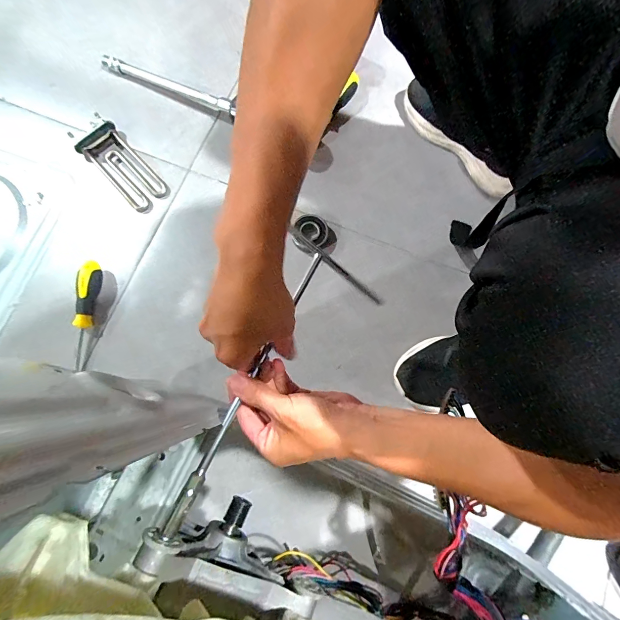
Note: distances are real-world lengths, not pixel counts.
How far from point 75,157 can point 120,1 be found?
1.016ft

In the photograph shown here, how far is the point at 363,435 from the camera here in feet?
0.875

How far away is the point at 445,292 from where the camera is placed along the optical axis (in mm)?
515

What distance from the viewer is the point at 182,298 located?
0.527m

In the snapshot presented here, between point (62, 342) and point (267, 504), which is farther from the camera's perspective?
point (62, 342)

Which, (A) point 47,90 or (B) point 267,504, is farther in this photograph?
(A) point 47,90

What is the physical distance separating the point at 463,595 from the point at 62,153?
83.2 cm

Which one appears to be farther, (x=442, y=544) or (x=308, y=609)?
(x=442, y=544)

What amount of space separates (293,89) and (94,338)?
49.3 centimetres

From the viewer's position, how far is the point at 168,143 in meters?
0.581

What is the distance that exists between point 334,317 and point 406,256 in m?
0.154

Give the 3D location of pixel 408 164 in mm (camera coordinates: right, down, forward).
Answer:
(171, -252, 586)

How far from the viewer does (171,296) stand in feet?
1.729

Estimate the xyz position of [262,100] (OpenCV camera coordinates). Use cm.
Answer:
(-2.5, -10.9, 17.5)

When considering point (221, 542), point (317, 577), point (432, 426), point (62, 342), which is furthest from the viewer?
point (62, 342)

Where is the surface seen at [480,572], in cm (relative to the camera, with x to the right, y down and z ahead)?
(21.5, 33.1, 42.6)

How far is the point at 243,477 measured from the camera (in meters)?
0.473

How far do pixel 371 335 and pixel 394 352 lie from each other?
0.042 metres

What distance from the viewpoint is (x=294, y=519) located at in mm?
465

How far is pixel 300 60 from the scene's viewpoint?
6.59 inches

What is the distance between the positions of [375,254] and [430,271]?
9.0 centimetres

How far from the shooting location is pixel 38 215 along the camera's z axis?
0.559 m

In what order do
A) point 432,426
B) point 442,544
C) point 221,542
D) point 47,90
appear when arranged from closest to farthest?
point 432,426
point 221,542
point 442,544
point 47,90
